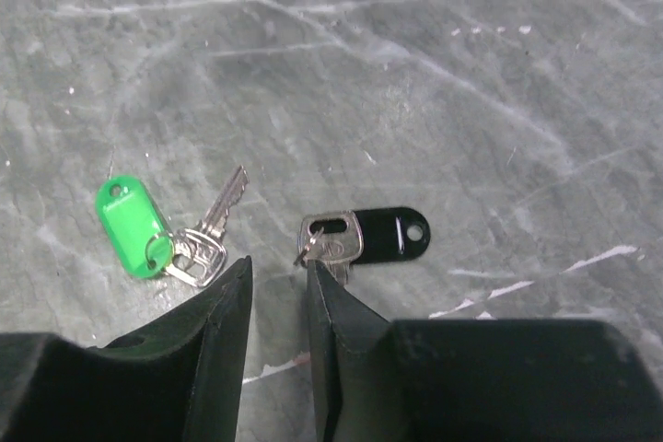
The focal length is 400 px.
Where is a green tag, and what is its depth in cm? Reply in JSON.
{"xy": [129, 216], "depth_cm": 16.7}
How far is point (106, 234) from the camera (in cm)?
17.1
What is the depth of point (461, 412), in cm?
3.0
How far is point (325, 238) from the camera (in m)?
0.16
